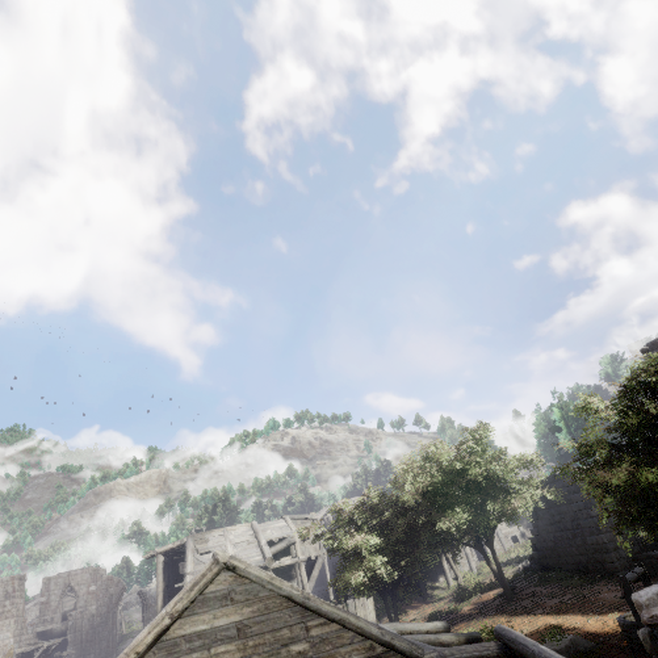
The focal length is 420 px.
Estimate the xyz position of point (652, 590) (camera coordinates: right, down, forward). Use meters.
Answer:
(6.16, 5.07, 7.83)

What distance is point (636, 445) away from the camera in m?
11.9

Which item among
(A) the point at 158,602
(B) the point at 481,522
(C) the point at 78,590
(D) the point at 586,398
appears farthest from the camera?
(C) the point at 78,590

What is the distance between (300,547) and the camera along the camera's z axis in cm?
2819

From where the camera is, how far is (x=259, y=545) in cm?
2654

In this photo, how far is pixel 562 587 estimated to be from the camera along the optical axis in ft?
63.7

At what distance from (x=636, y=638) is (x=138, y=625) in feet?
250

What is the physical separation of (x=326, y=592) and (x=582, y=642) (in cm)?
4412

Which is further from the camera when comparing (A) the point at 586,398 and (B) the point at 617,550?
(B) the point at 617,550

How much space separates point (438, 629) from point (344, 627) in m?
6.37

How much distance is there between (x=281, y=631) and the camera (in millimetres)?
9229

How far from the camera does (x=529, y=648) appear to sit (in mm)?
9306

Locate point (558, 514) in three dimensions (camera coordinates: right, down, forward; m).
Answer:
(12.80, 10.60, 23.08)

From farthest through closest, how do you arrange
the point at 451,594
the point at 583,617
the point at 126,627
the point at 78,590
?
the point at 126,627
the point at 78,590
the point at 451,594
the point at 583,617

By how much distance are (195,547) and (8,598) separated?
565 inches

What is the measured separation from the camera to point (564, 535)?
74.7ft

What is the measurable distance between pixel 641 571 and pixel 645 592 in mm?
7846

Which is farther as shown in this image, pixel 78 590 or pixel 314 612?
pixel 78 590

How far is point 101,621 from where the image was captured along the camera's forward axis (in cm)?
4794

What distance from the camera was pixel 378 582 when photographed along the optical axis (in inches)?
793

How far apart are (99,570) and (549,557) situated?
53908mm

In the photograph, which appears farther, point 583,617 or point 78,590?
point 78,590

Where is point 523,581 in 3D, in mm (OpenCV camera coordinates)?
(10518, 13925, 22140)
